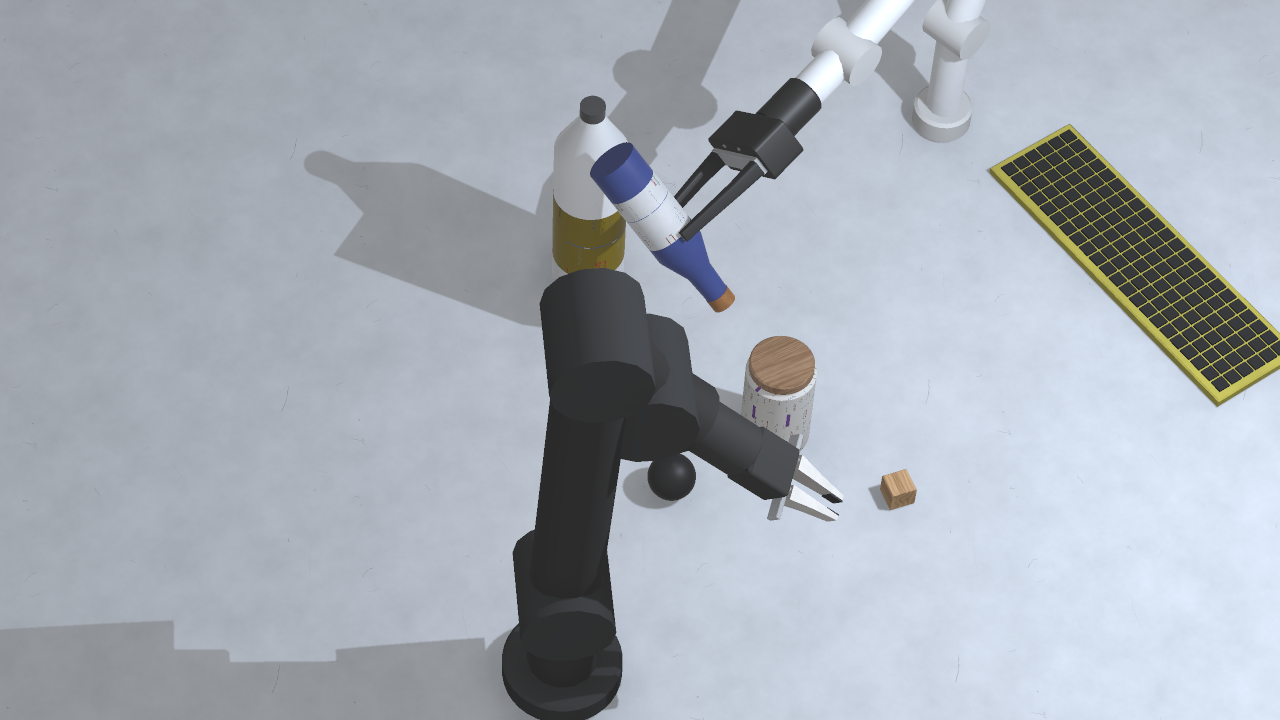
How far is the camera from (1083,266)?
4031 mm

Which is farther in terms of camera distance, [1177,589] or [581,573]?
[1177,589]

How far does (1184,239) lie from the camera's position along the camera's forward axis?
13.295 feet

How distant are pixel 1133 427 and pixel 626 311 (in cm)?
97.0

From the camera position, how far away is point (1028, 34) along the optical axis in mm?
4261

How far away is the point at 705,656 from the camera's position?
3697 millimetres

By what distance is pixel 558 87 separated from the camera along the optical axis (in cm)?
418.3

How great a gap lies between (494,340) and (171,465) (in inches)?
16.43

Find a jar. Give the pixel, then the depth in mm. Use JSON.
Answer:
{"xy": [780, 387], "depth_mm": 3739}

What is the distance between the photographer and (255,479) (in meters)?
3.82

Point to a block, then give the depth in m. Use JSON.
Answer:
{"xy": [898, 489], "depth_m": 3.801}

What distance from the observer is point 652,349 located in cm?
322.3

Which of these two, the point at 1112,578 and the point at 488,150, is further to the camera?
the point at 488,150

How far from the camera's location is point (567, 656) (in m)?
3.54

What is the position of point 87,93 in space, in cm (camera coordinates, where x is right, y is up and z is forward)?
(-70.0, 33.8, 415.2)

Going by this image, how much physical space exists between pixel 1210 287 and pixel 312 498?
3.693ft

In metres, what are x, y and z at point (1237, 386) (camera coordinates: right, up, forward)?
(0.715, -0.032, 3.923)

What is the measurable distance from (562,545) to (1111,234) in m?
0.99
